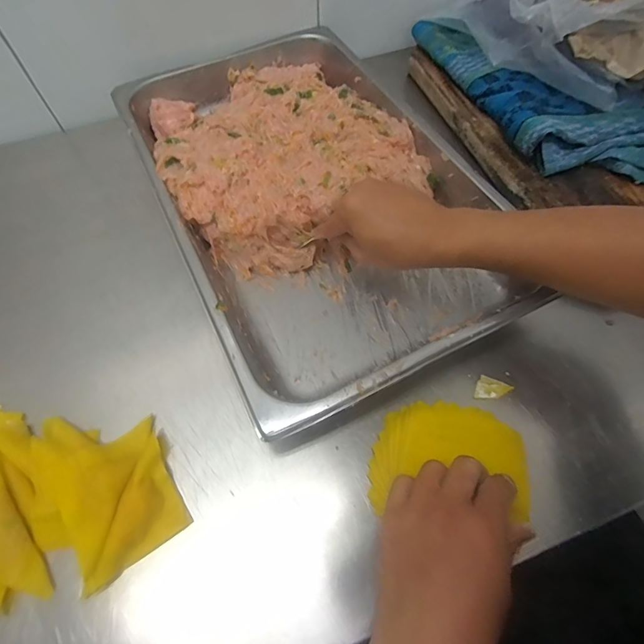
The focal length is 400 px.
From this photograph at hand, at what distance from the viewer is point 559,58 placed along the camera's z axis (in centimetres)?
46.2

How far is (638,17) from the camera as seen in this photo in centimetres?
45.2

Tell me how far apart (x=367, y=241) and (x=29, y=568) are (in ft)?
1.24

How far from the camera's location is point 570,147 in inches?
18.34

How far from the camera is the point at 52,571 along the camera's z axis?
32.2 centimetres

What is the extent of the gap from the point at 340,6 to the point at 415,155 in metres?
0.28

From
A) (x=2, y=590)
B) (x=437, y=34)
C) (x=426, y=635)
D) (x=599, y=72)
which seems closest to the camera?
(x=426, y=635)

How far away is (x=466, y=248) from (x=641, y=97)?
38.1cm

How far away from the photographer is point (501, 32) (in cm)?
56.4

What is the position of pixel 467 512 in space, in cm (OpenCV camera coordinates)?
(9.0, 11.8, 25.1)

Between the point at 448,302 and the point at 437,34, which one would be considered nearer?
the point at 448,302

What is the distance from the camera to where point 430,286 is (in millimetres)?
441

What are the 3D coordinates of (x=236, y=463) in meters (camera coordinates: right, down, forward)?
(-0.076, 0.125, 0.356)

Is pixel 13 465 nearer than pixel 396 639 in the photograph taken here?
No

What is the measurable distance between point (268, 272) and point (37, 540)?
31.1 centimetres

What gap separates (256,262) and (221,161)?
115mm

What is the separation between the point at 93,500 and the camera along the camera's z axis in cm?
32.2

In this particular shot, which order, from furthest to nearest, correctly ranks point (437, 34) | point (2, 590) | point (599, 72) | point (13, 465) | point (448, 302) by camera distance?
point (437, 34), point (599, 72), point (448, 302), point (13, 465), point (2, 590)

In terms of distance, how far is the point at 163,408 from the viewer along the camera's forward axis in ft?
1.25

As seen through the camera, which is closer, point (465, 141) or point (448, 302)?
point (448, 302)

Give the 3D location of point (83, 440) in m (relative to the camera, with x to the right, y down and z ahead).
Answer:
(-0.211, 0.105, 0.357)

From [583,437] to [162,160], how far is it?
502mm

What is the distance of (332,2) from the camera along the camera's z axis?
1.871 feet
